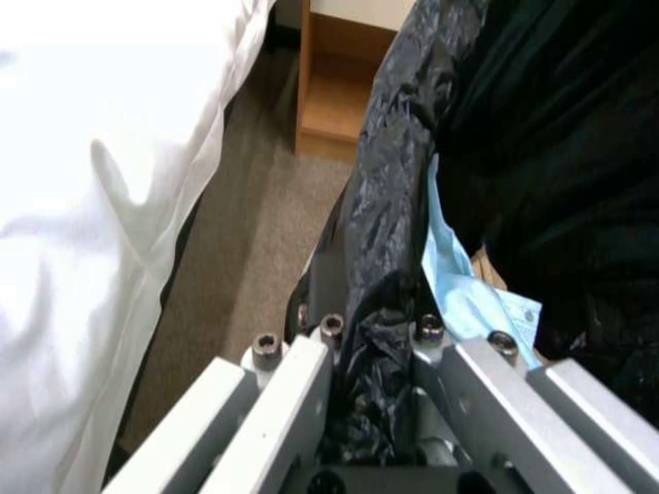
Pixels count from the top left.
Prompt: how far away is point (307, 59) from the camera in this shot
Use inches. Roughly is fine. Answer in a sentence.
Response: From the viewpoint of this photo, point (307, 59) is 28 inches away.

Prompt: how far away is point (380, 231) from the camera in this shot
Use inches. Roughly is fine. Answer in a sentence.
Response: From the viewpoint of this photo, point (380, 231) is 4 inches away.

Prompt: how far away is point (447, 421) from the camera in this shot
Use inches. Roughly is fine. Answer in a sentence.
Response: From the viewpoint of this photo, point (447, 421) is 4 inches away.

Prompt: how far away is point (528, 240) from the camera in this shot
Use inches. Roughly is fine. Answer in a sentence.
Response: From the viewpoint of this photo, point (528, 240) is 9 inches away.

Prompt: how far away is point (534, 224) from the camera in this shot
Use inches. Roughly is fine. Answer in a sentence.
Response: From the viewpoint of this photo, point (534, 224) is 9 inches away.

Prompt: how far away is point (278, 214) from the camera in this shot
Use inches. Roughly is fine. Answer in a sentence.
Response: From the viewpoint of this photo, point (278, 214) is 29 inches away.

